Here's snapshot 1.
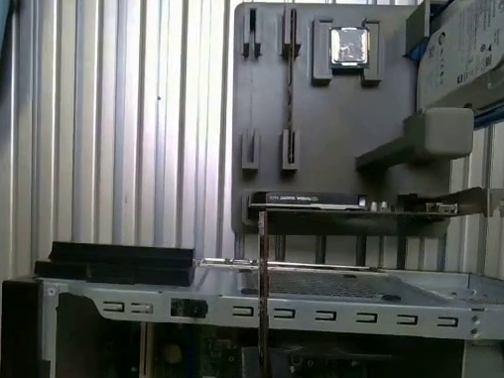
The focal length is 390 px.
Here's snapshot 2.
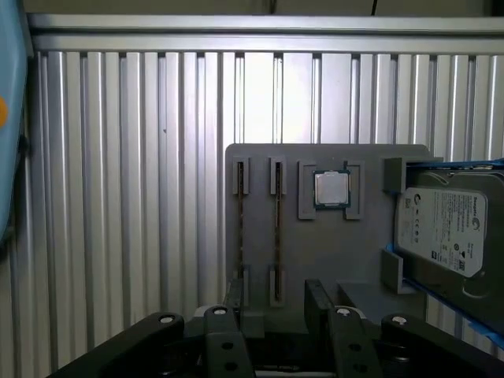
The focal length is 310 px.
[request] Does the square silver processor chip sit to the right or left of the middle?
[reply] Right
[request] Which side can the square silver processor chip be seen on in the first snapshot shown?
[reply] Right
